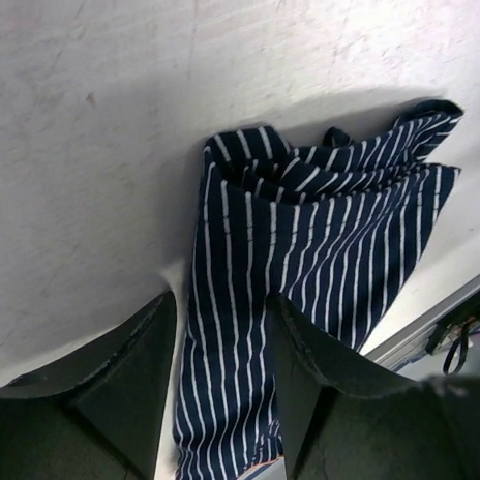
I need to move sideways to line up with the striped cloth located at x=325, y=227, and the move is 3.5 centimeters to the right.
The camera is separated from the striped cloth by 14.1 centimeters.
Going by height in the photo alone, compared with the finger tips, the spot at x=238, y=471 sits lower.
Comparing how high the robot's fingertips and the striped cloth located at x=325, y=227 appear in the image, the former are lower.
